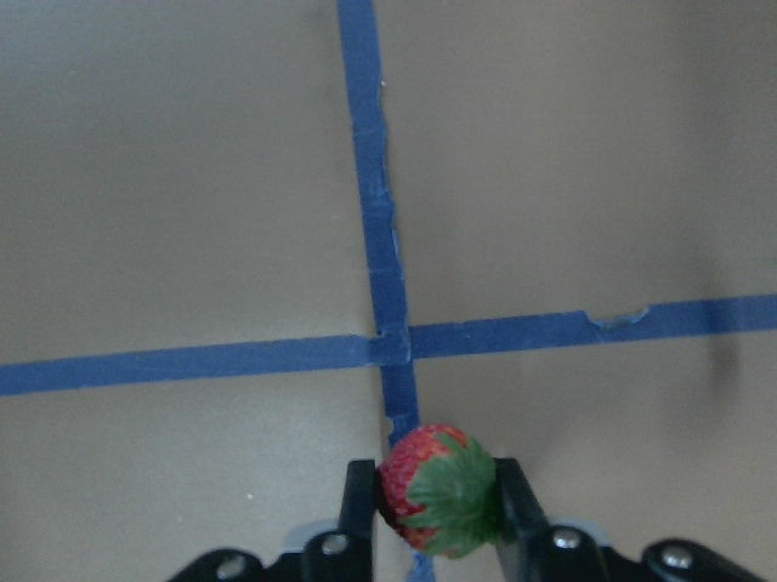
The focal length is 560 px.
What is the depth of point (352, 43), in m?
0.151
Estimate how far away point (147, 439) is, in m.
0.177
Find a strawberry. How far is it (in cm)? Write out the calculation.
Location: (438, 475)
Edge pixels: (436, 424), (440, 553)
Size in the image = √((440 - 436)² + (553 - 424)²) = 129 px
Physical size ≈ 3.2 cm
Distance from the camera = focal length · physical size / size in the image = 560 · 3.2 / 129 = 13.9 cm
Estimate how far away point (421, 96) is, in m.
0.152
